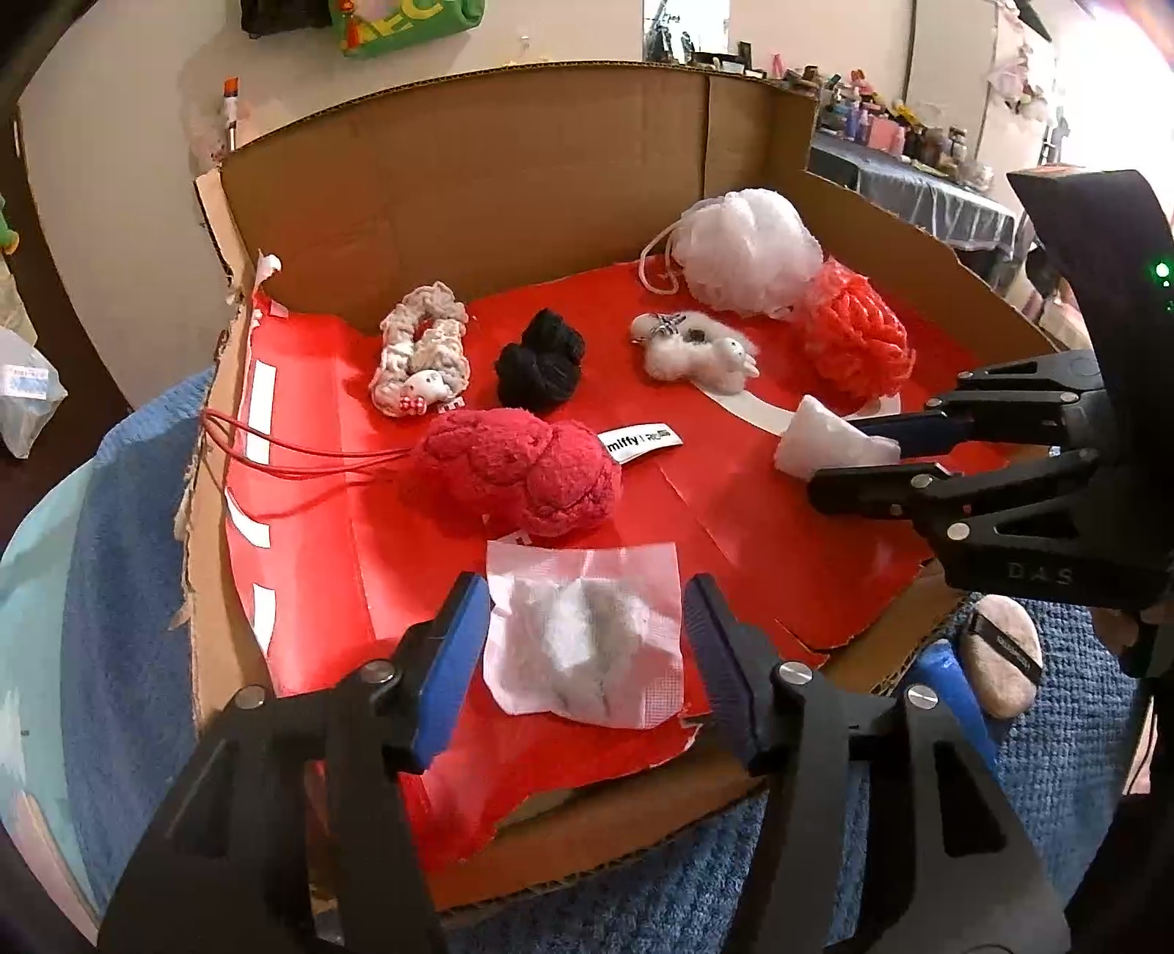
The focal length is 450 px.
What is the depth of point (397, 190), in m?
0.183
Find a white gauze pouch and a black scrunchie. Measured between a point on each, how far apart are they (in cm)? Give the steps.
White gauze pouch: pixel (585, 627), depth ≈ 12.4 cm
Black scrunchie: pixel (540, 369), depth ≈ 17.4 cm
Offset across the image ≈ 8.6 cm
Depth offset = 17.4 − 12.4 = 5.0 cm
Total distance = √(offset across the image² + depth offset²) = √(8.6² + 5.0²) = 9.9 cm
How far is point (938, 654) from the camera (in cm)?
11.2
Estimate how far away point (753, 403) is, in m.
0.193
